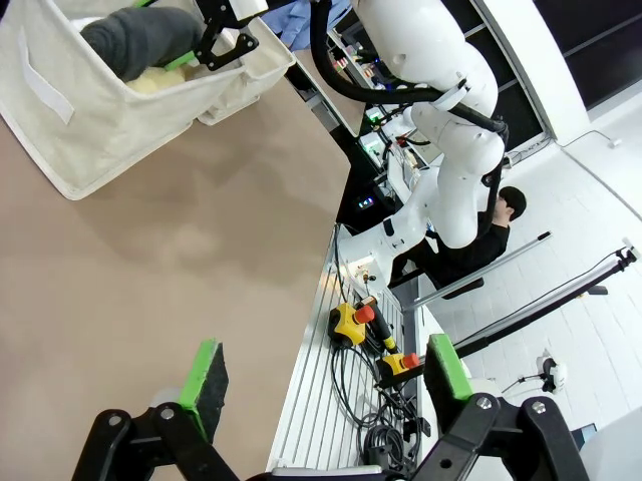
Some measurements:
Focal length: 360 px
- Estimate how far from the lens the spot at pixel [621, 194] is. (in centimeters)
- roughly 231.9 centimeters
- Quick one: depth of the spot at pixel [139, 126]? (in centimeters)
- roughly 29.4 centimeters
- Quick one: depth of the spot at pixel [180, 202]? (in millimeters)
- roughly 432 millimeters
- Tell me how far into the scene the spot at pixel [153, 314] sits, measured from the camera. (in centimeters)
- roughly 32.8 centimeters
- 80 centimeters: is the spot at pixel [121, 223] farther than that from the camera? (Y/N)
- N
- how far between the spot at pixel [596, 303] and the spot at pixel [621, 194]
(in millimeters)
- roughly 1175 millimeters
